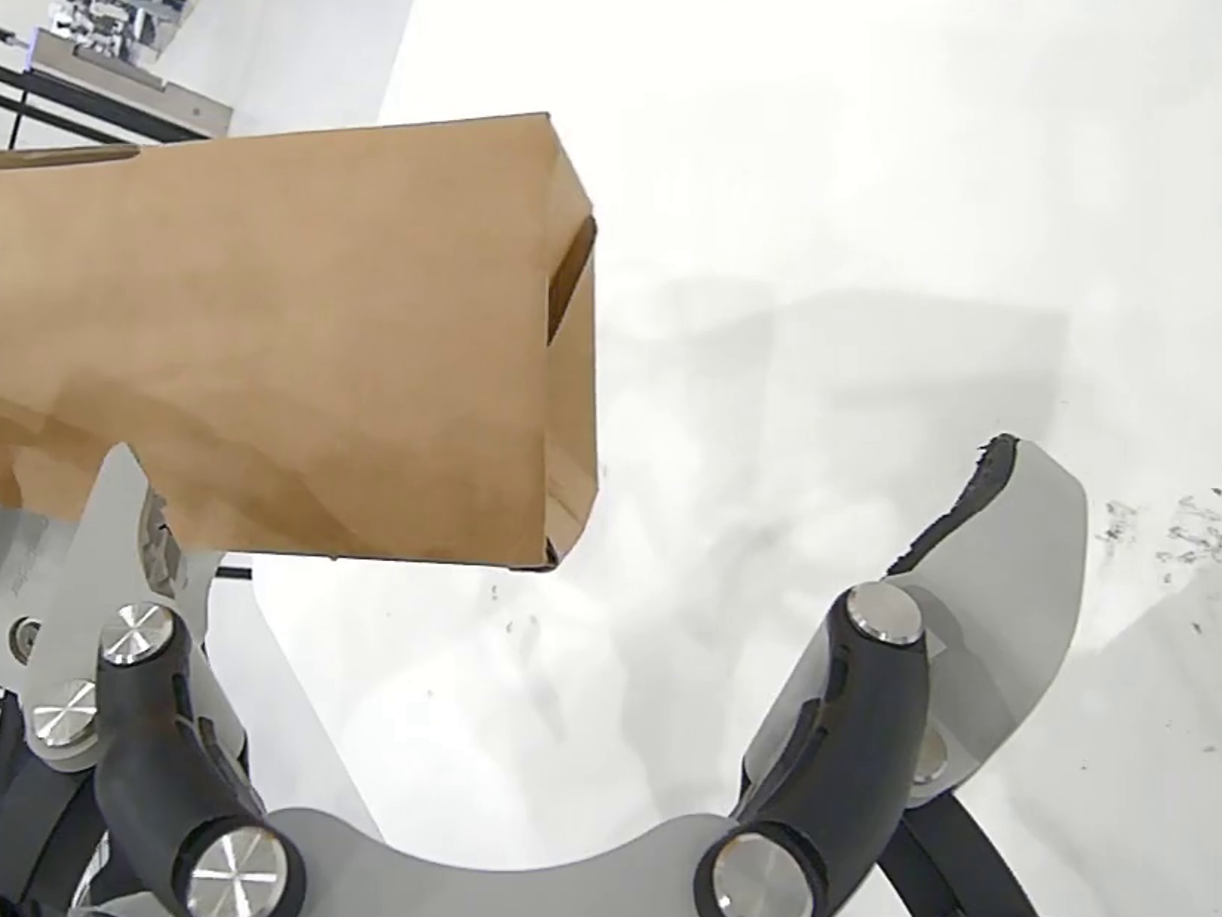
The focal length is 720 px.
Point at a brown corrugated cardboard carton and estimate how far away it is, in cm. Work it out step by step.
Pixel: (338, 343)
Opposite edges: (205, 141), (231, 547)
Size in pixels = √((231 − 205)² + (547 − 141)²) = 407 px
Actual size ≈ 7.7 cm
Depth = focal length × actual size ÷ size in pixels = 720 × 7.7 ÷ 407 = 13.6 cm
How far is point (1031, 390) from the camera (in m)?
0.183
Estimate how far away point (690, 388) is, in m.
0.282
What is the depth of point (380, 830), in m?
0.389
